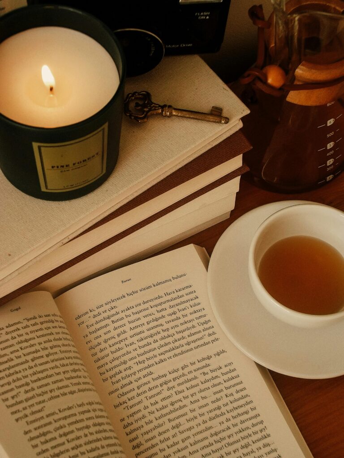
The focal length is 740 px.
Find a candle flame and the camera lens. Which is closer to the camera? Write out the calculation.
Candle flame: pixel (48, 78), depth ≈ 46.5 cm
Camera lens: pixel (140, 50), depth ≈ 51.6 cm
Comparison: 46.5 < 51.6
Answer: candle flame
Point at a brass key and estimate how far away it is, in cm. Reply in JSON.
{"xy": [149, 108], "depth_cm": 53.3}
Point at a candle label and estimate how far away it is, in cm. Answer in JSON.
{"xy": [71, 162], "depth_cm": 46.1}
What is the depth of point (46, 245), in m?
0.495
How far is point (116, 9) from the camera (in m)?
0.484
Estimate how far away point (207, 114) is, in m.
0.530
